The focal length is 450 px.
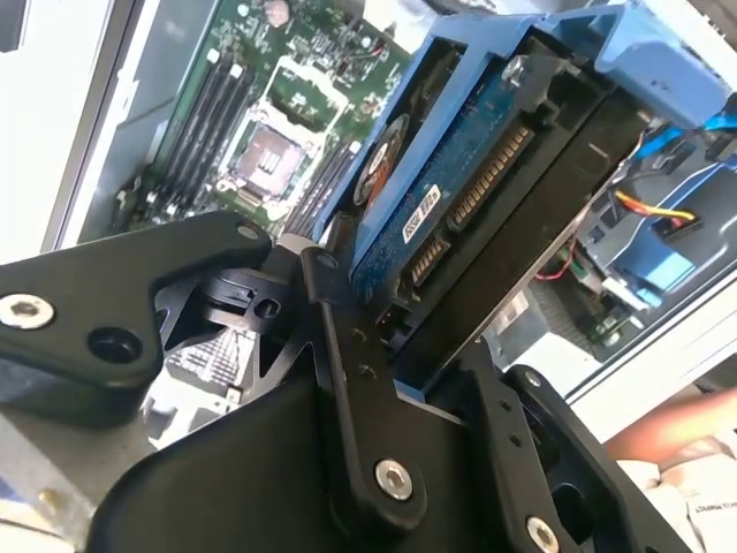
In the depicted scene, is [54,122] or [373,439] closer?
[373,439]

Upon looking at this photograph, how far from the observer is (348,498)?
2.38 inches

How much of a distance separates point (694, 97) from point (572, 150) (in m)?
0.02

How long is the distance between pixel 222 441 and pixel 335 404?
0.02 meters

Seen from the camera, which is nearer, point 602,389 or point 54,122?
point 602,389

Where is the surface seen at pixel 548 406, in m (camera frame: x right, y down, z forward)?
(0.042, 0.030, 0.107)

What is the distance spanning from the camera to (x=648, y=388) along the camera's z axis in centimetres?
61.7

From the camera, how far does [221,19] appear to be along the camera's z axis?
0.36 meters

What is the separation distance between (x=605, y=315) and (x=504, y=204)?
34.3cm

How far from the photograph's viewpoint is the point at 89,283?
71 mm

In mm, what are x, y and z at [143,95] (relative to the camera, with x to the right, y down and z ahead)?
(-158, -130, 315)

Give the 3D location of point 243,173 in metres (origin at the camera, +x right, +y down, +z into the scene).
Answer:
(-0.120, -0.102, 0.431)

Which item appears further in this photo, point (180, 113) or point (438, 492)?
point (180, 113)

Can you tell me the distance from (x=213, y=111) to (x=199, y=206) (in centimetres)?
9.7

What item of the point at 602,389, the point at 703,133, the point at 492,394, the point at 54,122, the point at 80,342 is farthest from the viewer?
the point at 54,122

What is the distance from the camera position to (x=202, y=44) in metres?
0.37

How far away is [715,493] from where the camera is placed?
0.79 meters

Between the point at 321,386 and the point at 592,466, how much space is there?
0.06m

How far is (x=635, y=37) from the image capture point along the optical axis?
0.234ft

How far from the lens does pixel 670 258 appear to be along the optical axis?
32.3cm

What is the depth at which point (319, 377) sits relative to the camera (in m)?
0.08

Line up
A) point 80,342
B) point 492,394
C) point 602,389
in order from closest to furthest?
point 80,342 < point 492,394 < point 602,389

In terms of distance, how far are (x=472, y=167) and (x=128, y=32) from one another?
236 millimetres
